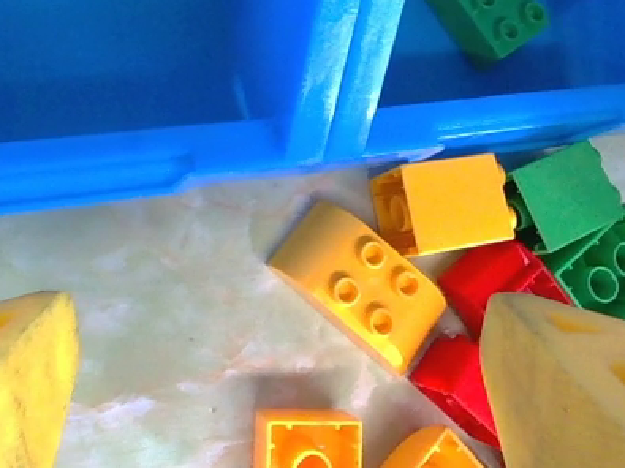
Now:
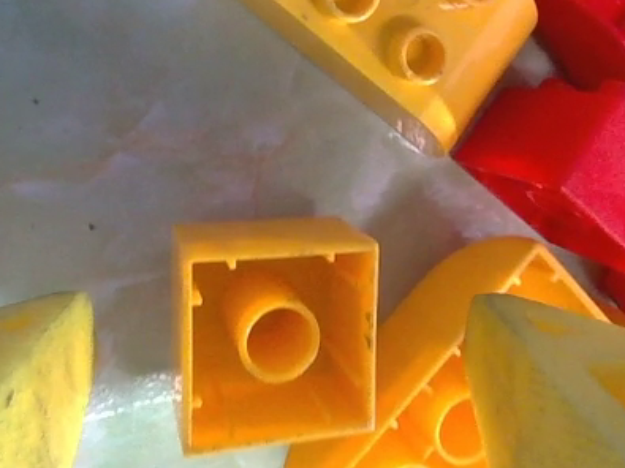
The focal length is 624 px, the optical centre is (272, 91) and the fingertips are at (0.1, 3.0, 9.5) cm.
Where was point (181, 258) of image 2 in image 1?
[264, 423]
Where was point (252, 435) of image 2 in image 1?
out of view
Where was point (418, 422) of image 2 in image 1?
out of view
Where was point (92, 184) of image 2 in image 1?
[216, 385]
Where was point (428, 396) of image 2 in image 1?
out of view
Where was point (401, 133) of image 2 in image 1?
[377, 363]
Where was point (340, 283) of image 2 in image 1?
[343, 443]
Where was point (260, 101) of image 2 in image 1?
[302, 343]
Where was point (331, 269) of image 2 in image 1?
[338, 434]
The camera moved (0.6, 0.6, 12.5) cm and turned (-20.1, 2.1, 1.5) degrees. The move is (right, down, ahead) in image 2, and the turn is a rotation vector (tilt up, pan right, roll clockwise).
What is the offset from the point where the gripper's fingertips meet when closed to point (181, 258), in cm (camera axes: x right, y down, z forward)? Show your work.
In image 1: (264, 423)
Lens distortion: small
Without the rotation = (264, 423) rotated by (20.1, -2.1, -1.5) degrees = (248, 178)
Shift in y = 178 - 258 = -80 px
Pixels from centre = 178 - 91 = 87 px
Depth = (focal length · move down - pixels from centre · move ahead) / shift = (624 · 0.6 - 87 · 12.5) / (-80) = (374.4 - 1087.5) / (-80) = -713.1 / (-80) = 8.9 cm
Right of the camera = (x - centre x) · depth / focal length = (181 - 272) · 8.9 / 624 = -1.3 cm
Down from the camera = (y - centre y) · depth / focal length = (258 - 91) · 8.9 / 624 = 2.4 cm
From the fingertips = (right, down, depth) - fingertips = (-1.3, 2.4, 8.9) - (0.1, 3.0, 9.5) = (-1.4, -0.6, -0.6) cm
Between the fingers? yes
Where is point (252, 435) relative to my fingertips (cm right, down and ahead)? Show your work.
In image 1: out of view, so can't triangulate
Depth ≈ 9.7 cm
Right of the camera = (x - centre x) · depth / focal length = (252 - 272) · 9.7 / 624 = -0.3 cm
Down from the camera = (y - centre y) · depth / focal length = (435 - 91) · 9.7 / 624 = 5.3 cm
From the fingertips = (right, down, depth) - fingertips = (-0.3, 5.3, 9.7) - (0.1, 3.0, 9.5) = (-0.4, 2.3, 0.2) cm
Between the fingers? no
